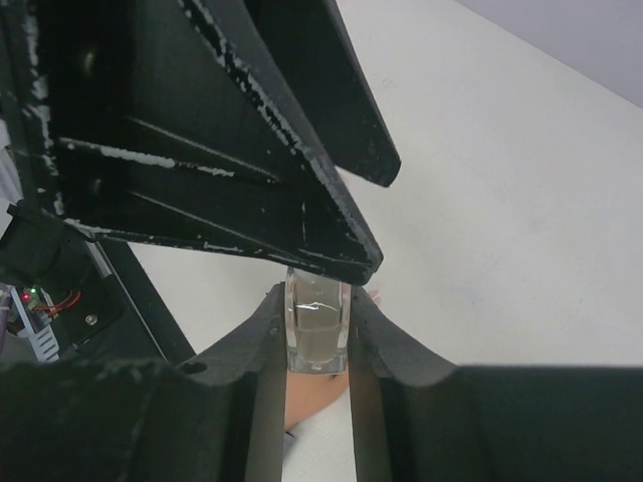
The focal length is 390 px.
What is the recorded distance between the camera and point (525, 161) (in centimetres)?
55.2

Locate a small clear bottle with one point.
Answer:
[315,326]

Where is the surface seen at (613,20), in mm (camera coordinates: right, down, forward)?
(400, -310, 535)

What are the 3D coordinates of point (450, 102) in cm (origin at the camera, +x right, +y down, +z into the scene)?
(20.0, -22.4, 61.1)

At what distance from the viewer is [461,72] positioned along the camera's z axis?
25.06 inches

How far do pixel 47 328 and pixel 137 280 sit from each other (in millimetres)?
128

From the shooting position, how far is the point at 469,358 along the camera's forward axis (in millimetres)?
446

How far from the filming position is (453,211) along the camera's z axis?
0.529m

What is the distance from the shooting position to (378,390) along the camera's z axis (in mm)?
61

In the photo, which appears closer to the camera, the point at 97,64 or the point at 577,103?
the point at 97,64

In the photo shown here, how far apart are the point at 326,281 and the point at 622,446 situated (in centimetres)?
9.0

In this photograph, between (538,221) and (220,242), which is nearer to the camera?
(220,242)

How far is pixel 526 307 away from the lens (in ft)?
1.524

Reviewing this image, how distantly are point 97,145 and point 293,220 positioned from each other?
49mm

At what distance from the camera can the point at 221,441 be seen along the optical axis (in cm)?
5.8

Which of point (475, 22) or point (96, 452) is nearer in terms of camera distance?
point (96, 452)

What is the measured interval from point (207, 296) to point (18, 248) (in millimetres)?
210

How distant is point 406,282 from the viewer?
19.42 inches
